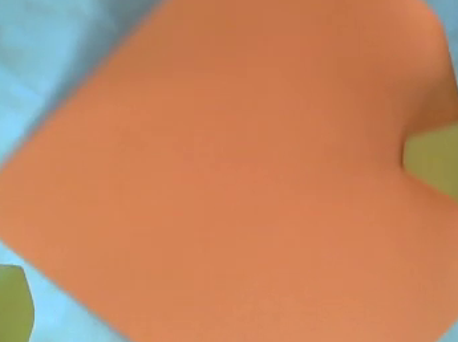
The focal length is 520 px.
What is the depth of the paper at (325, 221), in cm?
22.1
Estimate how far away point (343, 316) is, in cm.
21.5
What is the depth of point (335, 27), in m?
0.22
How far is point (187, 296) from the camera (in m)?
0.20
